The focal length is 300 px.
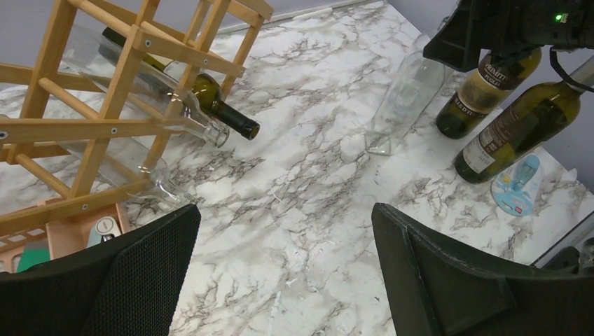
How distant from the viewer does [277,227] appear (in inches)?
18.63

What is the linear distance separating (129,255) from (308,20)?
0.78 m

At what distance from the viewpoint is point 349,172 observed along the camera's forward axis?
0.54m

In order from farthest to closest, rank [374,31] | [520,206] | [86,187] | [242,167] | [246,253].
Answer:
[374,31], [520,206], [242,167], [246,253], [86,187]

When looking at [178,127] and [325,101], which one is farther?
[325,101]

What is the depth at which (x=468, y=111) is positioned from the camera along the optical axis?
21.80 inches

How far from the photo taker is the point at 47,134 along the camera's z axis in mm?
262

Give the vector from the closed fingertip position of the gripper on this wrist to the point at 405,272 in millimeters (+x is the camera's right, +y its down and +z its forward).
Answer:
(44, 16, -44)

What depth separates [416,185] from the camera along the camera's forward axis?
21.70 inches

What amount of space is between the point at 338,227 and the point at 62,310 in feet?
1.46

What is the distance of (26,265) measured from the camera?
0.36 m

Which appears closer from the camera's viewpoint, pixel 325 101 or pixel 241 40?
pixel 325 101

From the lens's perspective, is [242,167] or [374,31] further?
[374,31]

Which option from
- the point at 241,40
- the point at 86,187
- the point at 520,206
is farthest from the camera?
the point at 241,40

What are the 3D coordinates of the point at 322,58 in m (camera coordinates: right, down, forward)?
(0.052, -0.257, 0.687)

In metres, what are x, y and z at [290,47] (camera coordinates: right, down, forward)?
(-0.021, -0.282, 0.689)

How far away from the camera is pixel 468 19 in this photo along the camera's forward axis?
0.30 meters

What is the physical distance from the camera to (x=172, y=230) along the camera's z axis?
117mm

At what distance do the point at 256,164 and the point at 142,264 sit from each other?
17.01 inches

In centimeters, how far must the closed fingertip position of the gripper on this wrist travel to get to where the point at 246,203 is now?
34.7

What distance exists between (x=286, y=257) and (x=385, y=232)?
0.34 metres

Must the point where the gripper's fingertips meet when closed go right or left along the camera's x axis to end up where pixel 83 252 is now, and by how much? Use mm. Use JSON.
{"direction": "left", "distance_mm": 54}

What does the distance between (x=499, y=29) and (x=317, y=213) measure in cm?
33.4

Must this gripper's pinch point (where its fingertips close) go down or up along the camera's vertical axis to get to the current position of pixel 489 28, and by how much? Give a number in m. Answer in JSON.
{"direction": "up", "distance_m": 0.159}

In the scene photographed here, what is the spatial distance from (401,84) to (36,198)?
2.088 ft

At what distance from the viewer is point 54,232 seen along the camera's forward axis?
1.132 ft

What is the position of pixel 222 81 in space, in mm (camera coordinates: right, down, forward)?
(-142, -166, 556)
